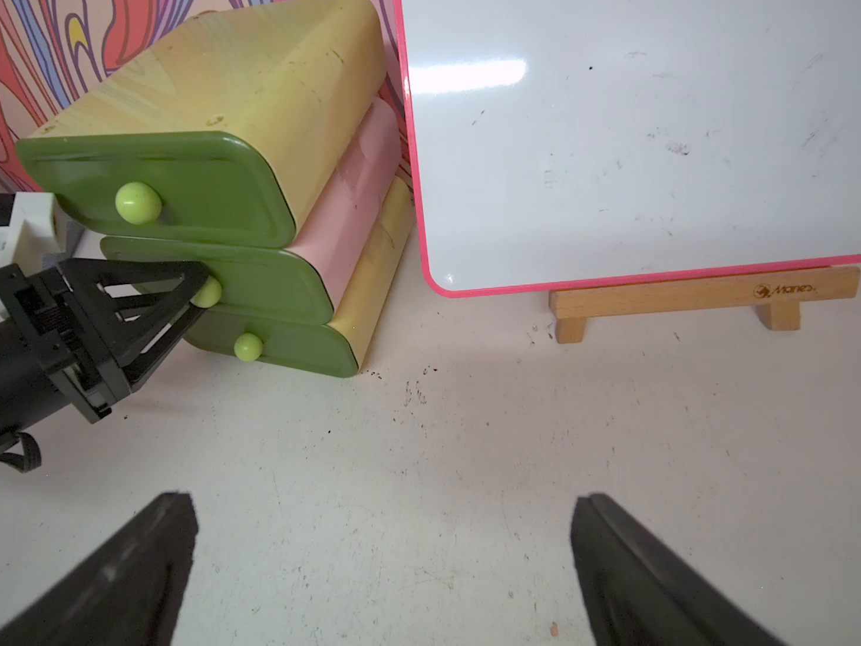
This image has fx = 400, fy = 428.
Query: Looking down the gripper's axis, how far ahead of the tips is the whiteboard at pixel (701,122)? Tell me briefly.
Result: 0.232 m or so.
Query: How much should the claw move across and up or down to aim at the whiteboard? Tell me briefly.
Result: Move 0.213 m right and 0.064 m up.
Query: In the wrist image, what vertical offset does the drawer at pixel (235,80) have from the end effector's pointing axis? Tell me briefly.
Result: Roughly 0.088 m up.
